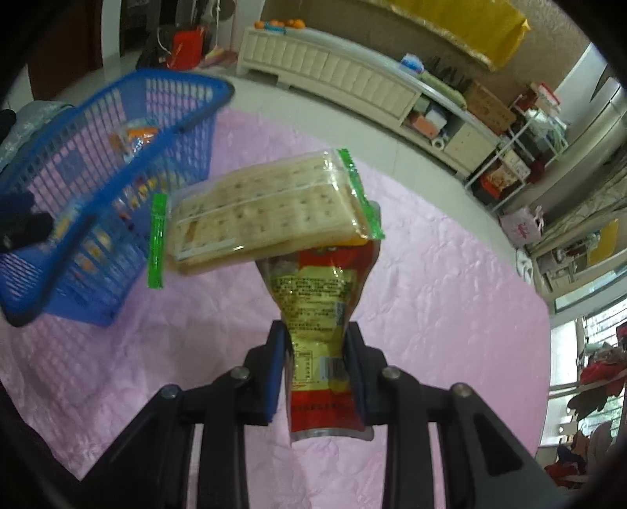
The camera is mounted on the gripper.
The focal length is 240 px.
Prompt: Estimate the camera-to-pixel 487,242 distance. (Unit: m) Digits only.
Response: 1.14

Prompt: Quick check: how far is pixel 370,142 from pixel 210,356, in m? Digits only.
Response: 1.29

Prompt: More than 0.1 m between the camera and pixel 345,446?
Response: yes

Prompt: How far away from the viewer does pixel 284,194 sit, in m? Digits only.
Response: 0.10

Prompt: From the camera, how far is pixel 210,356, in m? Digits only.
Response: 0.18

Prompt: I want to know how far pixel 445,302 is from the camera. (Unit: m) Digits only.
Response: 0.27

